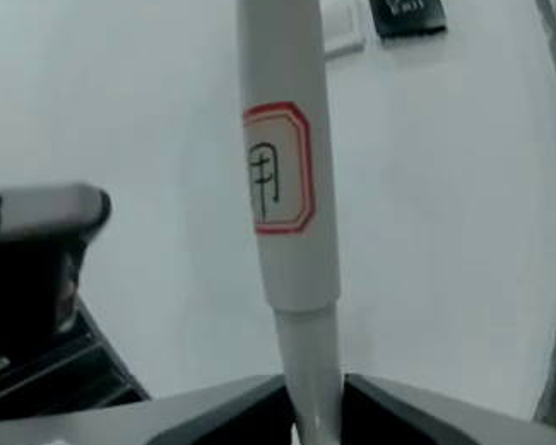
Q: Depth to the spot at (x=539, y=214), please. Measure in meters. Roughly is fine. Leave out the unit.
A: 0.19
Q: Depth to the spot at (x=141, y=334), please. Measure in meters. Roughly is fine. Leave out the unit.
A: 0.79
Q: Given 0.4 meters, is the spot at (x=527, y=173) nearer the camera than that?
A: Yes.
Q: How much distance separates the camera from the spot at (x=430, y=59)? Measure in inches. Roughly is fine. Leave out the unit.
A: 10
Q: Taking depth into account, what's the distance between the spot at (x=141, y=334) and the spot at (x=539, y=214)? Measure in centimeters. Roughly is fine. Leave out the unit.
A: 102
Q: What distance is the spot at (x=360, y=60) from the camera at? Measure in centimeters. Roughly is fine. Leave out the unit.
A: 29
